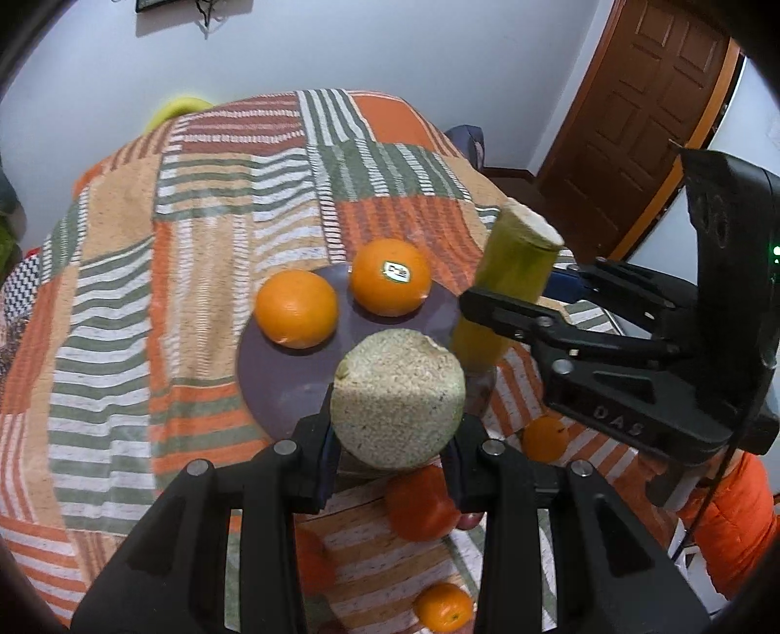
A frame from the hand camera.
### Not the length, the width: how wide is the small orange near 391,273? Use centimeters.
About 6.4 cm.

### Let me check the distance from the small orange near 391,273 to the dark round plate near 282,384. Use centimeters.
About 11.2 cm.

